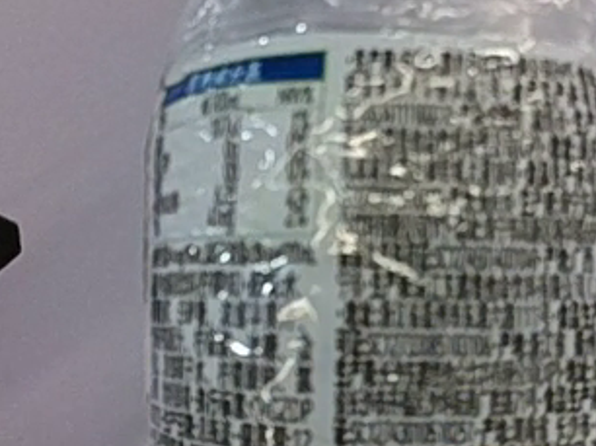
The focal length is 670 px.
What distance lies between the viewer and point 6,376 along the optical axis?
69.4 cm

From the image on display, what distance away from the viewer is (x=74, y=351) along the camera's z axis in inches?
29.14

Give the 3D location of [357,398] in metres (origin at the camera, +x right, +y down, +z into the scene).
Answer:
(0.005, 0.015, 0.056)

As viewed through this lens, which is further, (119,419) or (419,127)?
(119,419)

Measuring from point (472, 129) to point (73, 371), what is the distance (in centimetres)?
76.0

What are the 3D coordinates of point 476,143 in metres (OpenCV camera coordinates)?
(0.016, -0.007, 0.058)

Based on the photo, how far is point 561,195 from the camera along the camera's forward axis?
0.189 ft

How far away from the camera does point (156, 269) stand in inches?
2.60

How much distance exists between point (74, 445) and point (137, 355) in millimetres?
137

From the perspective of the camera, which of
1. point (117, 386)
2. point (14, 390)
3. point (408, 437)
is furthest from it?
point (117, 386)

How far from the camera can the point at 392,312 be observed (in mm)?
56

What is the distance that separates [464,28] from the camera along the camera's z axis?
6.1 cm

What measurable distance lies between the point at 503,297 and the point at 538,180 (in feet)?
0.037

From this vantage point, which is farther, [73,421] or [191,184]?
[73,421]

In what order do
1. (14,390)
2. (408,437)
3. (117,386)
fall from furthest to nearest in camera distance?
1. (117,386)
2. (14,390)
3. (408,437)

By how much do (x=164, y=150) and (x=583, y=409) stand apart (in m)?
0.048

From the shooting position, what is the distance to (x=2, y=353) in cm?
68.8

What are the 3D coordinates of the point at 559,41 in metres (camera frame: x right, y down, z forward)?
(0.026, -0.018, 0.061)

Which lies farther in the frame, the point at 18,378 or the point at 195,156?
the point at 18,378

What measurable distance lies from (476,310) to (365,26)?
29 mm

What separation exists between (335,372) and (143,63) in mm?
740

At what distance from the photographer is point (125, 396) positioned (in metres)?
0.784

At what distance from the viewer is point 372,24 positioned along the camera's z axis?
61 mm
